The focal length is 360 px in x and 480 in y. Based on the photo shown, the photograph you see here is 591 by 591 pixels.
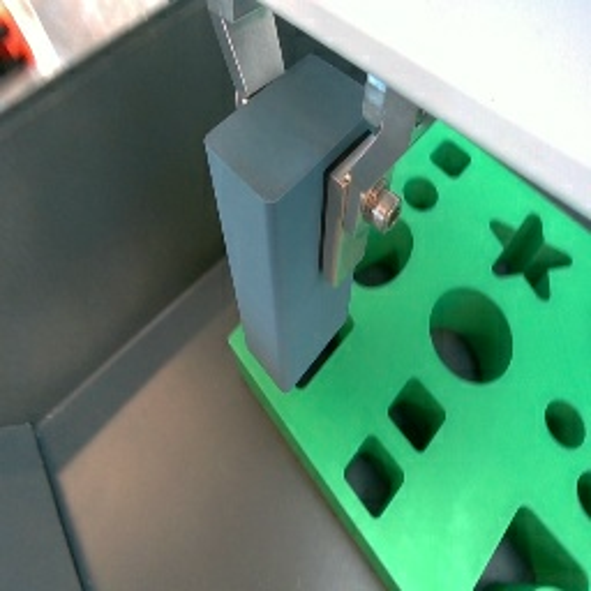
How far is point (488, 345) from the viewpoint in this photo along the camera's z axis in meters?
0.260

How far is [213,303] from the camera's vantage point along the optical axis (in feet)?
1.010

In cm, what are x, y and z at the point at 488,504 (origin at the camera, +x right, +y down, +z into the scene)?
(11.1, 8.7, 19.8)

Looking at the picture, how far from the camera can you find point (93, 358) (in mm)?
284

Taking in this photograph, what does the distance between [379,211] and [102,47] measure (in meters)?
0.197

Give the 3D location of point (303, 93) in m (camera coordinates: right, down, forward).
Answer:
(0.005, -0.052, 0.124)

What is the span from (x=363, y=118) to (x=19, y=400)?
11.11 inches

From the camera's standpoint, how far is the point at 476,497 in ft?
0.653

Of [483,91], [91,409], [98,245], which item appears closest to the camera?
[483,91]

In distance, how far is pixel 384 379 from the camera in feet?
0.742

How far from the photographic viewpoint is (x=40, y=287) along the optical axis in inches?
9.44

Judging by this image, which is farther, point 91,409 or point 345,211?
point 91,409

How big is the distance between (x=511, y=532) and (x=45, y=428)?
13.14 inches

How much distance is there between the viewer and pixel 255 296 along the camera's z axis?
0.145m

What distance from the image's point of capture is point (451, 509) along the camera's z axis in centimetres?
19.8

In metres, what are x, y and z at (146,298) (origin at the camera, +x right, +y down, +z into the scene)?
(-0.116, 0.002, 0.293)

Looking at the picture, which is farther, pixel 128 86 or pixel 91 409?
pixel 91 409

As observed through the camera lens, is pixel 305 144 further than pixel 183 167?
No

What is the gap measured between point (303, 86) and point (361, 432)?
152 mm

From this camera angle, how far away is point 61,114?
212 millimetres

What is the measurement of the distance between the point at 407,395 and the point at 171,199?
202 mm

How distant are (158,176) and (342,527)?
8.84 inches

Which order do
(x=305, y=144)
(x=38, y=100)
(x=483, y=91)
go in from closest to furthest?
(x=483, y=91) < (x=305, y=144) < (x=38, y=100)
